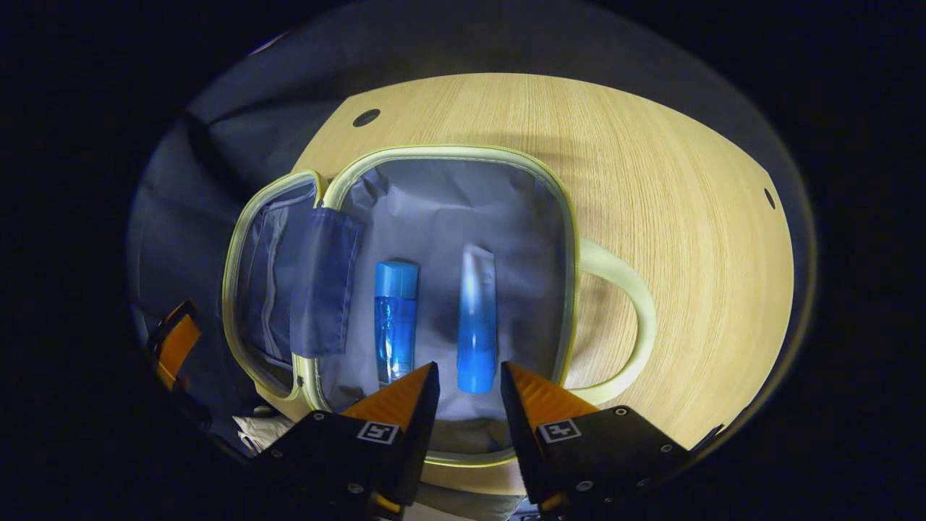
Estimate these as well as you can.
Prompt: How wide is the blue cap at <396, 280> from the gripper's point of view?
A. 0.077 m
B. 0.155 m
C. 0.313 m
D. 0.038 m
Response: D.

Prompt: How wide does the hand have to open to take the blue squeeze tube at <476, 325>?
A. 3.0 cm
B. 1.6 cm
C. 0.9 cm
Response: A.

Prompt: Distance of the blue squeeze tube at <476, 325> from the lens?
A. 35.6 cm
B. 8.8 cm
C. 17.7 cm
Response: C.

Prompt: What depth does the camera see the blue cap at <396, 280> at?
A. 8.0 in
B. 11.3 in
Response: A.

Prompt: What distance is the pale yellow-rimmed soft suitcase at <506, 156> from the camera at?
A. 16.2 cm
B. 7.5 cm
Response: A.

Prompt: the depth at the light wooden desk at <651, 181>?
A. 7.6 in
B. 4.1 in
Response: A.

